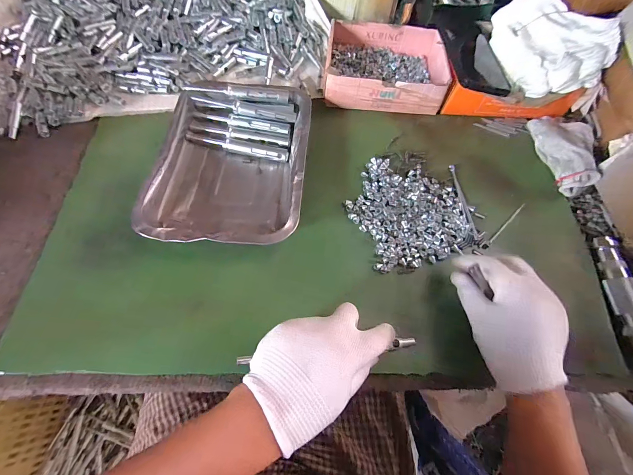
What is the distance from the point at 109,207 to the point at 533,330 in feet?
1.540

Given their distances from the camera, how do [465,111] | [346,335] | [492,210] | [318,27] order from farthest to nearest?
[318,27], [465,111], [492,210], [346,335]

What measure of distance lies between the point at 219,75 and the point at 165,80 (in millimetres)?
81

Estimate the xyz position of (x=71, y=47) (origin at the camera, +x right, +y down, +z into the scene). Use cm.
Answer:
(-38.1, -29.6, 43.4)

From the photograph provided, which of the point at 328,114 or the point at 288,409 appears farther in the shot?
the point at 328,114

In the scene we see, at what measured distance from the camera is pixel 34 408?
62.0 centimetres

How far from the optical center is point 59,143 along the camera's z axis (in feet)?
1.297

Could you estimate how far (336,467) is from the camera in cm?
34.8

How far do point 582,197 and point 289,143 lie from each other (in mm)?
395

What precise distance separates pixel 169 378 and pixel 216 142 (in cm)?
28.6

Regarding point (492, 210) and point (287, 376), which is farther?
point (492, 210)

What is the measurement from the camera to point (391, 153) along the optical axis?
1.270 ft

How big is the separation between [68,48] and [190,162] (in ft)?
0.955

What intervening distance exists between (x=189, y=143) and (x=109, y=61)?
7.90 inches

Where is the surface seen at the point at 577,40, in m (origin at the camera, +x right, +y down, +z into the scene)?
(0.323, -0.243, 0.345)

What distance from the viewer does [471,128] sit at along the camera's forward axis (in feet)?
1.354

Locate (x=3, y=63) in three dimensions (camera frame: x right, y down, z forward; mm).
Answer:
(-475, -264, 423)

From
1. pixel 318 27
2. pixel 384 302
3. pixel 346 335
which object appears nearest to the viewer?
pixel 346 335

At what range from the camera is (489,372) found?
25.4 centimetres

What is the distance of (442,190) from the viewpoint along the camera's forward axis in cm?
36.5

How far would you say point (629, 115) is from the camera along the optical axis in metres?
0.347

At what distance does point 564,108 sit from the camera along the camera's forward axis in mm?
403

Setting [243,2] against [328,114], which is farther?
[243,2]
